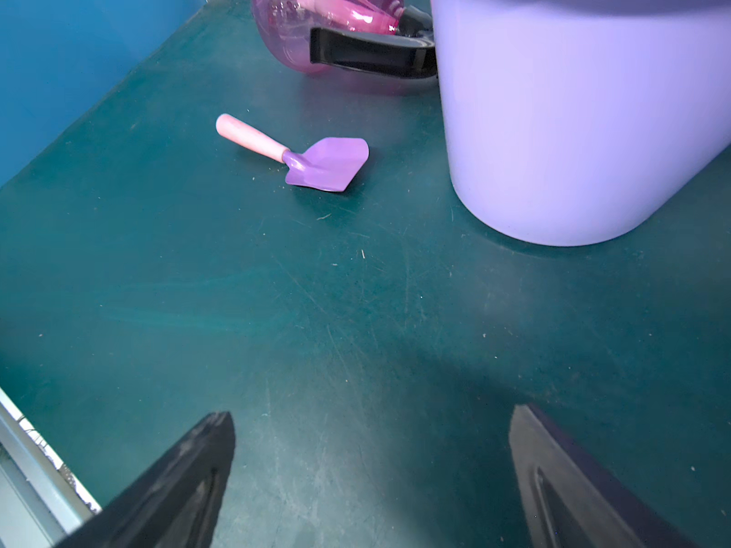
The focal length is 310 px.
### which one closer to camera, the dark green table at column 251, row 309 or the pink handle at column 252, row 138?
Looks like the dark green table.

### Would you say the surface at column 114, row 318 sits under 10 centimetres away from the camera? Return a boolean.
False

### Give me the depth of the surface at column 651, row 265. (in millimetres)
That's 221 millimetres.

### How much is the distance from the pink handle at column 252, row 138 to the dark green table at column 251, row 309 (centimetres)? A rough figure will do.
The distance is about 19 centimetres.

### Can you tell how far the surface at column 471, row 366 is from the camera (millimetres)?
212 millimetres or so.

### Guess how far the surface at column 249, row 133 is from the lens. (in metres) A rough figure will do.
That's 0.34 metres.

